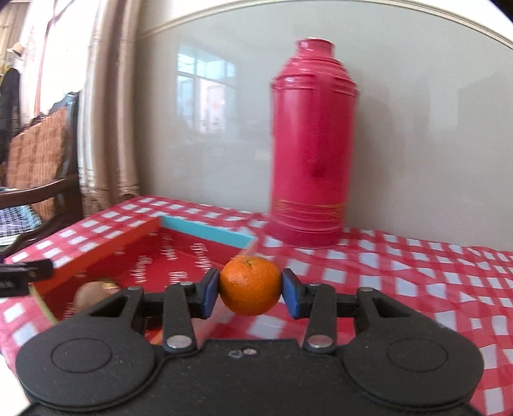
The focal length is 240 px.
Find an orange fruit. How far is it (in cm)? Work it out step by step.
Position in the image: (250, 280)
Edge pixels: (219, 285), (281, 285)
Apparent size = 281 - 219 = 62 px
True size ~ 3.1 cm
Distance from the camera = focal length * true size / apparent size = 240 * 3.1 / 62 = 12.0 cm
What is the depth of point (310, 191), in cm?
36.5
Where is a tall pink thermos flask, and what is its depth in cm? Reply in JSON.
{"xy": [300, 133], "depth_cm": 33.8}
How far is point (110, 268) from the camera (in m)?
0.276
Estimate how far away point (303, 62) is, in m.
0.313
